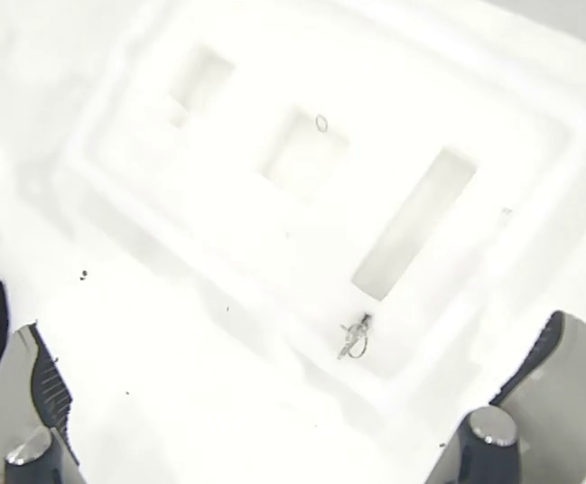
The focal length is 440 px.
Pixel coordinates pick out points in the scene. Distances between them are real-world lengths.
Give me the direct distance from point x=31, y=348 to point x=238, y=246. 18.9 cm
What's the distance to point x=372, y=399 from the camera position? 28.5 cm
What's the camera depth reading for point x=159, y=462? 32.0 cm
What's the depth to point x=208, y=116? 30.9 cm
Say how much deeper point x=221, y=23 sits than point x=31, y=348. 21.1 cm
